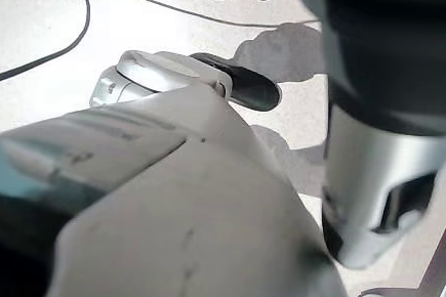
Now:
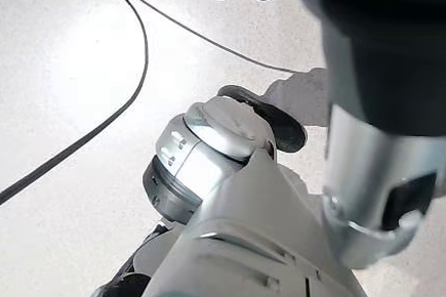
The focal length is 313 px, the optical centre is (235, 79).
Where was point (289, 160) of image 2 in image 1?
[263, 118]
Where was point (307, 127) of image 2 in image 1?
[280, 84]
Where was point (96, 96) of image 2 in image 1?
[59, 86]
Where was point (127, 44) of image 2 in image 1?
[82, 27]
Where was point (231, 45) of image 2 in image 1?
[189, 11]
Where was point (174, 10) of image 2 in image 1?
out of view
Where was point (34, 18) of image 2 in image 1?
out of view
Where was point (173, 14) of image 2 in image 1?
out of view
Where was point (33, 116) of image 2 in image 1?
out of view
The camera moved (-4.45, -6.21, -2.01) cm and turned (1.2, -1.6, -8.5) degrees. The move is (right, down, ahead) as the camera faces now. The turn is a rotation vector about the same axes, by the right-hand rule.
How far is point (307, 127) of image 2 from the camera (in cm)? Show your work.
In image 1: (280, 84)
Lens distortion: small
Without the rotation = (280, 84) rotated by (-1.2, 1.6, 8.5) degrees = (287, 98)
Parallax in y = 98 - 127 = -29 px
Pixels from centre = 98 - 79 = 19 px
Depth = (focal length × move down - pixels from centre × move ahead) / parallax = (313 × (-6.21) - 19 × (-2.01)) / (-29) = (-1943.73 - (-38.19)) / (-29) = -1905.54 / (-29) = 65.7 cm
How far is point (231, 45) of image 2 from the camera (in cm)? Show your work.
In image 1: (189, 11)
Lens distortion: small
Without the rotation = (189, 11) rotated by (-1.2, 1.6, 8.5) degrees = (208, 13)
Parallax in y = 13 - 45 = -32 px
Pixels from centre = 13 - 79 = -66 px
Depth = (focal length × move down - pixels from centre × move ahead) / parallax = (313 × (-6.21) - (-66) × (-2.01)) / (-32) = (-1943.73 - 132.66) / (-32) = -2076.39 / (-32) = 64.9 cm
